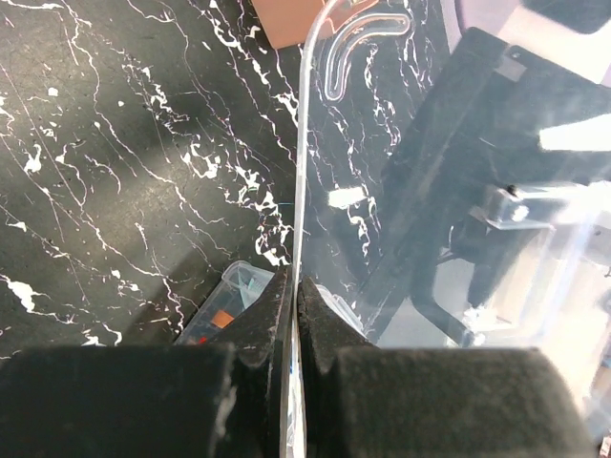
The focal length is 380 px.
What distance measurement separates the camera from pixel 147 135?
1.084 feet

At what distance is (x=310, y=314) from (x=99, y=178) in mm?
278

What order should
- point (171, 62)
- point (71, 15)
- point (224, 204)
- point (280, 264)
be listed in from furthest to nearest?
point (280, 264)
point (224, 204)
point (171, 62)
point (71, 15)

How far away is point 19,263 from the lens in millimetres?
280

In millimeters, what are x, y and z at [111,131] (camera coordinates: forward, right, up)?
(309, -156, 83)

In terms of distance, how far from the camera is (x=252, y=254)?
1.434 ft

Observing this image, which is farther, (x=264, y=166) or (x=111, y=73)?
(x=264, y=166)

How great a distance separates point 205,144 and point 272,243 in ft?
0.48

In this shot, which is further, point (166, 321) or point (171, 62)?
point (166, 321)

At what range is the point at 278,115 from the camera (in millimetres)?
429

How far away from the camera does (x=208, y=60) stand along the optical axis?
0.36m

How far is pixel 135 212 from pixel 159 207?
0.02 metres

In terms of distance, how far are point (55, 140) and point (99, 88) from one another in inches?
2.14

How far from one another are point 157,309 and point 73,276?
0.08 meters

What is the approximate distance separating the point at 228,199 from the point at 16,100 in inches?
7.73

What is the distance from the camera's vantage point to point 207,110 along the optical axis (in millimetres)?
367

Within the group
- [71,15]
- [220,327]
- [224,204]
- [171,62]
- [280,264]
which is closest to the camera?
[71,15]

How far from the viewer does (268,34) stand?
397 mm

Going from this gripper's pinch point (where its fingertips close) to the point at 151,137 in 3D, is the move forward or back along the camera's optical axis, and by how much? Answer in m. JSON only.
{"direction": "forward", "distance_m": 0.184}

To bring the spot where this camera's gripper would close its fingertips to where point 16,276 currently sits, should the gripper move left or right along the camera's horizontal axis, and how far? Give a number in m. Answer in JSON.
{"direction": "left", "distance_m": 0.211}

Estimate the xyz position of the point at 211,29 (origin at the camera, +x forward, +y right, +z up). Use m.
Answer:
(0.355, -0.083, 0.193)

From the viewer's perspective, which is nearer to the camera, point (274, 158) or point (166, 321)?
point (166, 321)

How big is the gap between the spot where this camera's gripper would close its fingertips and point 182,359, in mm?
117

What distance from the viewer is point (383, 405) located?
0.101 feet

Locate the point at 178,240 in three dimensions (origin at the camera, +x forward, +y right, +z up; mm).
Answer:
(369, -118, -9)

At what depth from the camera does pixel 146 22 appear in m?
0.31

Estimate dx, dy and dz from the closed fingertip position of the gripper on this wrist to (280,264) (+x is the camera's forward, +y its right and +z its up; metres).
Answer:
(0.321, -0.021, -0.023)
